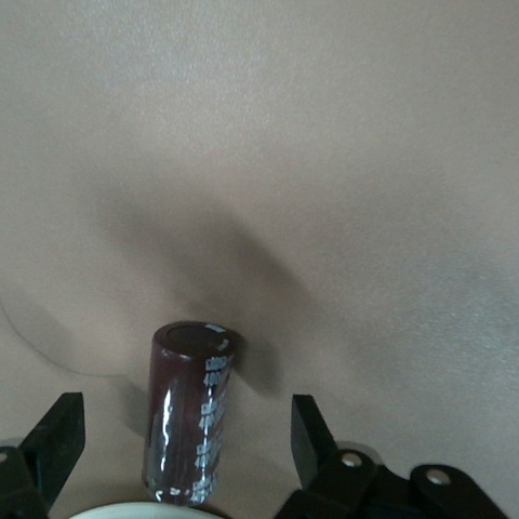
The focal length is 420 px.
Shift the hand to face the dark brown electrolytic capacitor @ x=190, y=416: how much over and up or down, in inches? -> Right 0.1 inches, up 0.5 inches.
